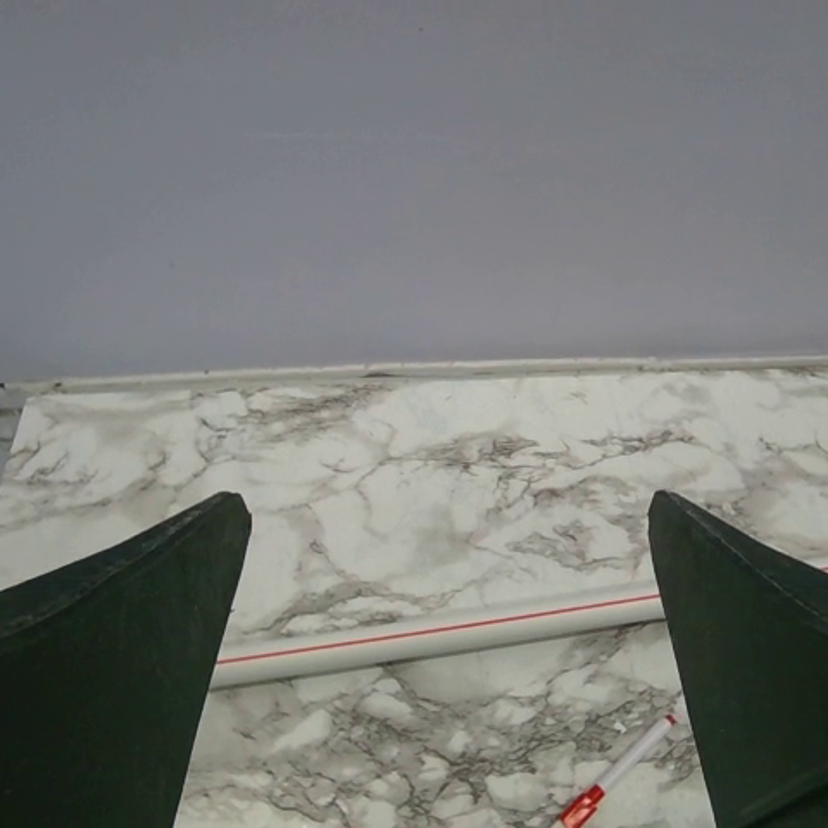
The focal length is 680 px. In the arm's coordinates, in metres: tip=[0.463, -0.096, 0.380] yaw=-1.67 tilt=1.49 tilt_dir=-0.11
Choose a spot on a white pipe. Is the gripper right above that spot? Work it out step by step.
White pipe: pixel (440, 633)
Spot straight below the gripper: (421, 764)
Offset right in the image ≈ 0.010 m
Offset up in the image ≈ 0.085 m
Image right, in the arm's axes = (cos(yaw), sin(yaw)) = (cos(-1.67), sin(-1.67)) = (-0.099, -0.995)
Image up, in the arm's axes = (-sin(yaw), cos(yaw)) = (0.995, -0.099)
Move = offset right * image right + offset up * image up = 0.010 * (-0.099, -0.995) + 0.085 * (0.995, -0.099) = (0.084, -0.018) m
New position = tip + move = (0.463, -0.096) + (0.084, -0.018) = (0.547, -0.114) m
Length of the move = sqrt(0.084^2 + (-0.018)^2) = 0.086 m
Lined up (within 0.02 m)? 0.086 >= 0.02, so no
